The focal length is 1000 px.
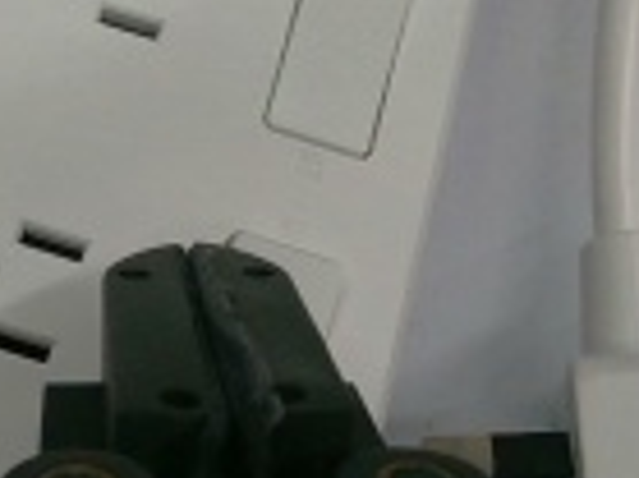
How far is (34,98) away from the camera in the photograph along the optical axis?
11.9cm

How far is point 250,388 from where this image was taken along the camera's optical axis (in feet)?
0.266

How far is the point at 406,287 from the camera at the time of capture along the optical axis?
12.3cm

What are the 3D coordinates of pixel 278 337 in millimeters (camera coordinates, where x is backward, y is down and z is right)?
(-87, 9, -4)

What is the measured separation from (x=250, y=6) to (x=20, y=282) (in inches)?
1.88

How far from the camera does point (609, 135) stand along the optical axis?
146 millimetres

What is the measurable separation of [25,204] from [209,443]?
0.049m

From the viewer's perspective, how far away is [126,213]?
4.60 inches

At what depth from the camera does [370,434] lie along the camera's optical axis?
0.082 m

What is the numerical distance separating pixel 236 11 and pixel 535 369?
6.6 centimetres

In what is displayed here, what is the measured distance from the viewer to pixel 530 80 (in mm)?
168

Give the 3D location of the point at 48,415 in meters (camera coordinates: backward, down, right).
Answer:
(-0.084, 0.015, -0.024)

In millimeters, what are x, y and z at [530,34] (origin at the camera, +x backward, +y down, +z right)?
(-171, -32, 32)

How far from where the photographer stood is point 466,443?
0.131 m

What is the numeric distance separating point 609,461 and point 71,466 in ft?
0.224

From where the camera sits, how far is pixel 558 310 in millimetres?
154

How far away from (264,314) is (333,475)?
18 millimetres
